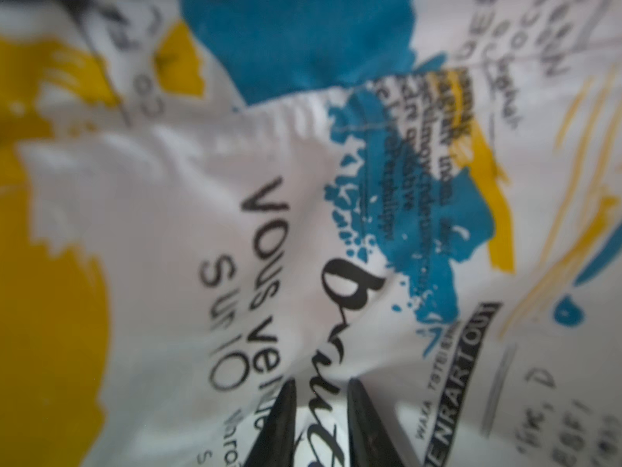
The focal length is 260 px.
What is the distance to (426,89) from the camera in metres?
0.061

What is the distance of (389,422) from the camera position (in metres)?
0.077

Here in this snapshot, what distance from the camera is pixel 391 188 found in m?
0.070

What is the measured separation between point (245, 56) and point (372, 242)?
0.179 feet

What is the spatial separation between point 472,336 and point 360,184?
5.3 centimetres

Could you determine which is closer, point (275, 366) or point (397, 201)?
point (397, 201)

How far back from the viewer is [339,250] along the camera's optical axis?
83 millimetres

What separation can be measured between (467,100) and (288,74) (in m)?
0.042

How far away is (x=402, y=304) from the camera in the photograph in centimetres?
8.1

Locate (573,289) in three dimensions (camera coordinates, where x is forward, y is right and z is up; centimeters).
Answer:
(6.1, 6.5, -1.3)

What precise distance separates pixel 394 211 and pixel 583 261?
4.5 centimetres

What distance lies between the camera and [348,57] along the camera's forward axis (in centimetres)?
6.2

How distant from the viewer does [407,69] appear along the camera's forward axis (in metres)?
0.063

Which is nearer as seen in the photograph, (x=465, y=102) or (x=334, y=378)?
(x=465, y=102)

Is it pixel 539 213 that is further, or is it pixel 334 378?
pixel 334 378

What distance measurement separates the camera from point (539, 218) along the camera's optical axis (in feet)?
0.201

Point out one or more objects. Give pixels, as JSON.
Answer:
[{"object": "white printed garment", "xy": [181, 250]}]

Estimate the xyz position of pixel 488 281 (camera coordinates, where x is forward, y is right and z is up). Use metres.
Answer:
(0.070, 0.050, -0.013)
